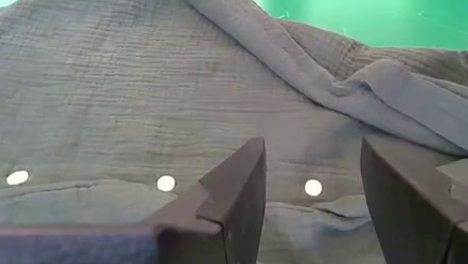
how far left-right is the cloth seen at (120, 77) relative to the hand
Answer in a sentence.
The lateral move that lines the hand up with the cloth is 14.3 cm to the left.
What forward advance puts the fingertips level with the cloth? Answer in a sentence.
The forward distance from the fingertips along the tool axis to the cloth is 18.2 cm.
